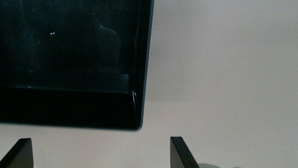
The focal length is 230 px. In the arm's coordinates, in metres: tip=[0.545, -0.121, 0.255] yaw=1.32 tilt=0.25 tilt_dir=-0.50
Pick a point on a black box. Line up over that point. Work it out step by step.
Black box: pixel (145, 43)
Spot straight below the gripper: (118, 35)
Offset right in the image ≈ 0.043 m
Offset up in the image ≈ 0.011 m (measured in the arm's xy plane; from this camera angle, the point appears below the landing spot)
Image right, in the arm's axes = (cos(yaw), sin(yaw)) = (cos(1.32), sin(1.32)) = (0.248, 0.969)
Image up, in the arm's axes = (-sin(yaw), cos(yaw)) = (-0.969, 0.248)
Move = offset right × image right + offset up × image up = 0.043 × (0.248, 0.969) + 0.011 × (-0.969, 0.248) = (0.000, 0.044) m
New position = tip + move = (0.545, -0.121) + (0.000, 0.044) = (0.545, -0.077) m
Length of the move = √(0.000² + 0.044²) = 0.044 m
Already lined up (within 0.02 m)? 0.044 ≥ 0.02, so no
